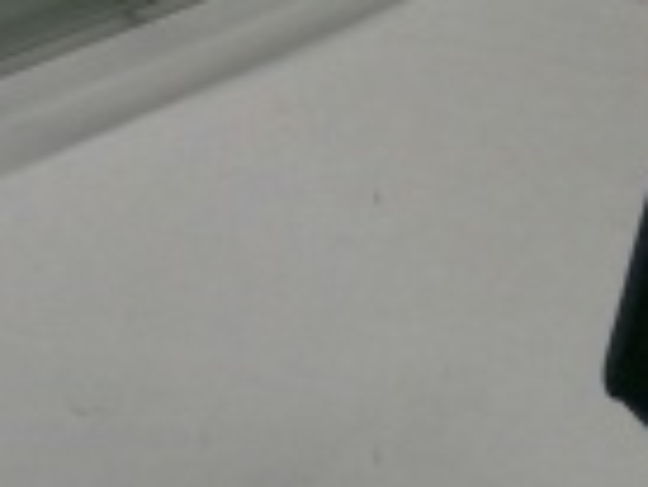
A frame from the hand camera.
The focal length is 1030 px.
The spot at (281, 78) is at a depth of 233 millimetres.
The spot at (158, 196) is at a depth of 197 millimetres.
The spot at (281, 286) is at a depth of 187 millimetres.
